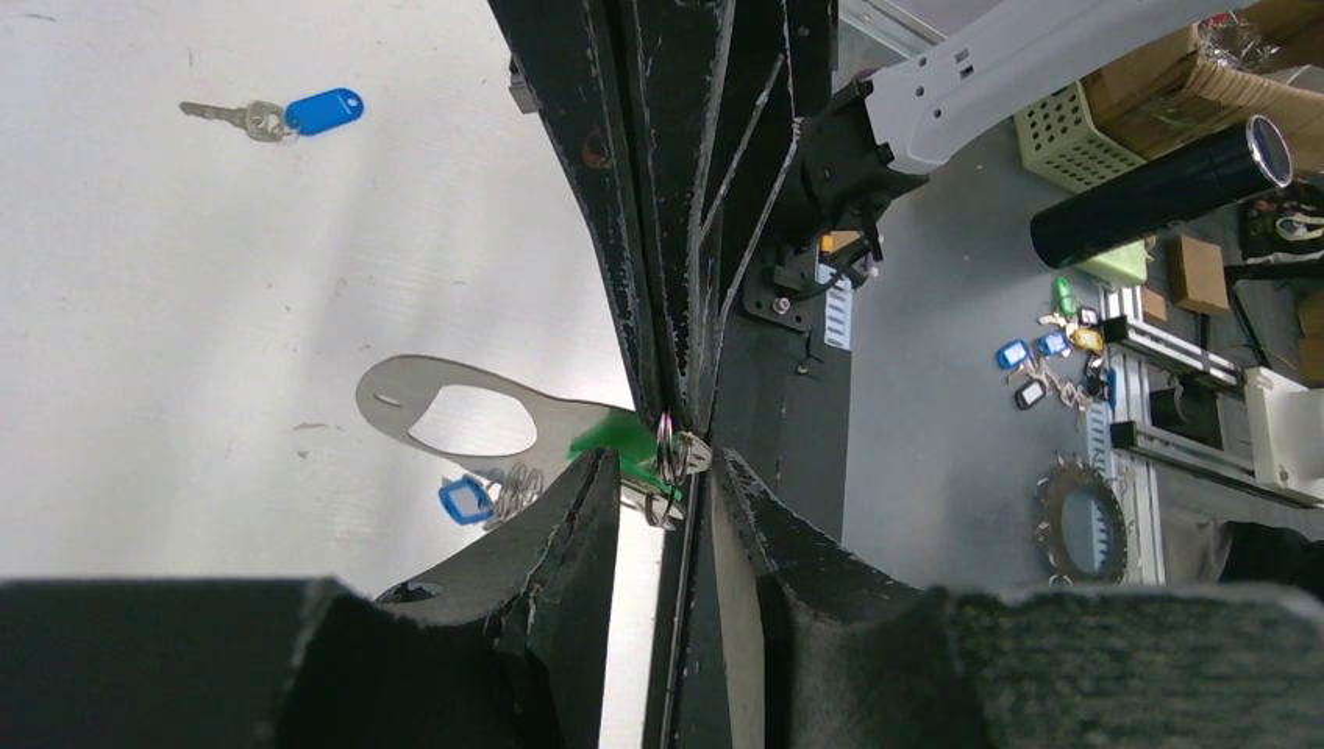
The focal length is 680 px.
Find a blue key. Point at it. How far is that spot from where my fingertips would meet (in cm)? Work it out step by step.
Where the fingertips would meet: pixel (663, 465), depth ≈ 14.9 cm
Blue key: pixel (319, 113), depth ≈ 42.0 cm
Ahead = object depth - fingertip depth = 42.0 - 14.9 = 27.1 cm
Right of the fingertips ≈ -21.8 cm
Down from the fingertips ≈ -18.6 cm
Straight-line distance = sqrt(ahead^2 + right^2 + down^2) = sqrt(27.1^2 + (-21.8)^2 + (-18.6)^2) = 39.4 cm
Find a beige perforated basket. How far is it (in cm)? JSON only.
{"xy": [1073, 155], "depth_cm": 73.0}
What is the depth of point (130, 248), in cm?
36.5
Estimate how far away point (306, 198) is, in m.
0.412
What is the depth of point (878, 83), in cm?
45.1
